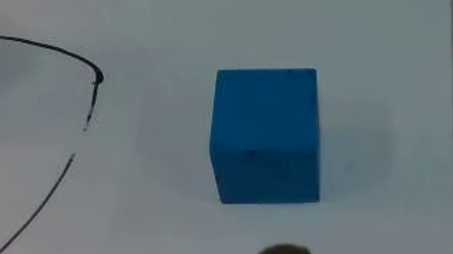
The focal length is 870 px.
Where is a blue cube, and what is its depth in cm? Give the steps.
Location: (265, 134)
Edges: (264, 70), (264, 203)
Span in pixels = 203 − 70 = 133 px
Physical span ≈ 6.6 cm
Depth = focal length × physical span ÷ span in pixels = 870 × 6.6 ÷ 133 = 43.2 cm
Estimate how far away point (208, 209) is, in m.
0.433
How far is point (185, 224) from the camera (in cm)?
42.8
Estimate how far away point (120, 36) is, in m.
0.509
